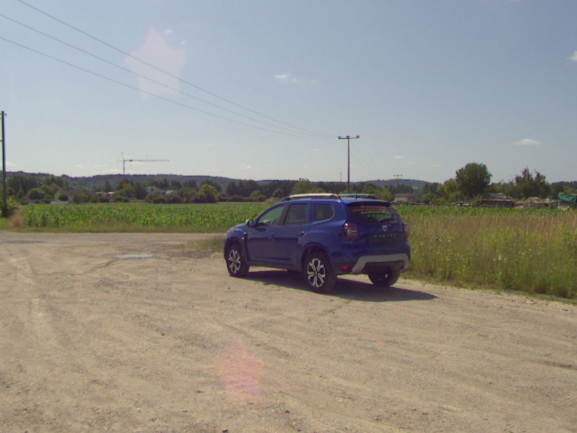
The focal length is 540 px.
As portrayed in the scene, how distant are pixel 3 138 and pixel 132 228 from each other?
23669 millimetres

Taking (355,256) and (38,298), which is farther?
(355,256)

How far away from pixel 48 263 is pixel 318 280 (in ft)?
22.3

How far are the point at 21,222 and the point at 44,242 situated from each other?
32.7 ft

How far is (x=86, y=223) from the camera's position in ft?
80.9

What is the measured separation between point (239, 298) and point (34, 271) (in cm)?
541

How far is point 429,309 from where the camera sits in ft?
25.6

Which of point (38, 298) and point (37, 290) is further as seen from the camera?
point (37, 290)

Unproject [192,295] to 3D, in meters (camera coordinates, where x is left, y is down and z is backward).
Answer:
(1.51, 1.19, -8.41)

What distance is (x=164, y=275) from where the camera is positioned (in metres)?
11.2

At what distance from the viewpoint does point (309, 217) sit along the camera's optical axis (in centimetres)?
984

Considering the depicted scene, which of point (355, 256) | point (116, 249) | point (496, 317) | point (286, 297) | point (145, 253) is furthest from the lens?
point (116, 249)

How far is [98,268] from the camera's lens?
1185 cm

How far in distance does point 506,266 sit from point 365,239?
3.40 meters

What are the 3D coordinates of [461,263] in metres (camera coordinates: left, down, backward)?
(-3.39, 0.89, -11.35)

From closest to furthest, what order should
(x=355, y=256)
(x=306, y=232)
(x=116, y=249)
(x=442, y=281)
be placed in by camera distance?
(x=355, y=256) → (x=306, y=232) → (x=442, y=281) → (x=116, y=249)

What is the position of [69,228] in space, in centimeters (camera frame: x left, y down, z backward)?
(1010, 55, -2401)

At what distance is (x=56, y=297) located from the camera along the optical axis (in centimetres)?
803

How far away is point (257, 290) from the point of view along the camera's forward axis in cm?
906

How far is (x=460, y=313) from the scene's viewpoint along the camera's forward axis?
25.2 feet

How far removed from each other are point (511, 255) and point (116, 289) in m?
7.31

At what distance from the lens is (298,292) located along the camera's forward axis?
9146 millimetres

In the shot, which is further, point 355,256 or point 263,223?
point 263,223
